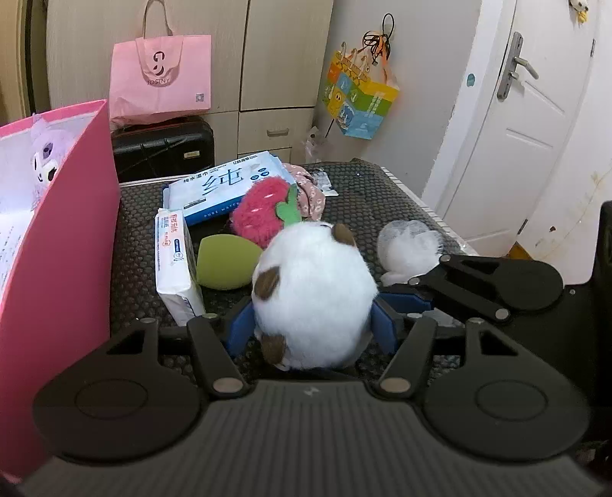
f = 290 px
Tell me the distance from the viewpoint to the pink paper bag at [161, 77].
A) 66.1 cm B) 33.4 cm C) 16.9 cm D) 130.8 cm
A
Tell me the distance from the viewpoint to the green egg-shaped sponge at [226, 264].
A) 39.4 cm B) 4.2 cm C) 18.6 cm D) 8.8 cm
C
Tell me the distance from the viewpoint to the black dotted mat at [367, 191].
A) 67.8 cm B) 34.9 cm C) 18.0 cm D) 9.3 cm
B
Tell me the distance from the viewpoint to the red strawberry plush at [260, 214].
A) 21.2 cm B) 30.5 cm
A
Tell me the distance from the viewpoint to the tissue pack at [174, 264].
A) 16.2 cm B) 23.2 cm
A
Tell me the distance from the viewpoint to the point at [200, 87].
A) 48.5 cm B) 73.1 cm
B
